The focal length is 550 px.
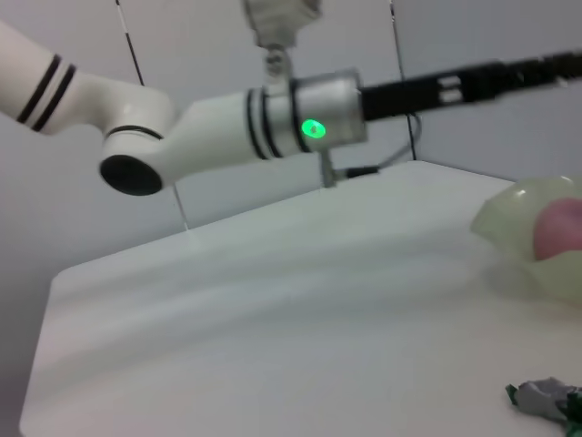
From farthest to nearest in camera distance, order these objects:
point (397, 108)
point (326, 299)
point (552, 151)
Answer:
point (552, 151) > point (326, 299) > point (397, 108)

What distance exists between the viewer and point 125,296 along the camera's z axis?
64.2 cm

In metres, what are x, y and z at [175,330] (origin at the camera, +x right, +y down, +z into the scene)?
(-0.117, 0.107, 0.530)

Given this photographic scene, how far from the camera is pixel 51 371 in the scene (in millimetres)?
508

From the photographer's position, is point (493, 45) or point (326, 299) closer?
point (326, 299)

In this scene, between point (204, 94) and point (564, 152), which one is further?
point (204, 94)

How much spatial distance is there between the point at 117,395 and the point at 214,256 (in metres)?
0.280

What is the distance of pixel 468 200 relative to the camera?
692 millimetres

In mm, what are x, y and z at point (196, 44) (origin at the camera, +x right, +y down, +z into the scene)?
(-140, -245, 772)

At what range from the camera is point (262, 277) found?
607 mm

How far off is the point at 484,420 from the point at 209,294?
1.101 feet

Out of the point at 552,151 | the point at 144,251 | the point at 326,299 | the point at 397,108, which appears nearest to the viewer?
the point at 397,108

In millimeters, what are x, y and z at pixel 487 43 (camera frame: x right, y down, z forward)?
(230, -213, 671)

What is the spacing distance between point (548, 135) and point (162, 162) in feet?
1.427

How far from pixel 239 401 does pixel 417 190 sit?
0.461 m

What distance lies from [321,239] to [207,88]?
0.291 metres

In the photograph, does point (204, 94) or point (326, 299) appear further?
point (204, 94)

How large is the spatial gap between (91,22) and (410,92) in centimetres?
49.9

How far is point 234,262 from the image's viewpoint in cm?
66.9

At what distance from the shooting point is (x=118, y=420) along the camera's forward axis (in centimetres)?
41.2

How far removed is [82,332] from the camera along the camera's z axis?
0.574 m

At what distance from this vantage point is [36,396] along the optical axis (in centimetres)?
47.2

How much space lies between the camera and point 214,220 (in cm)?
85.3
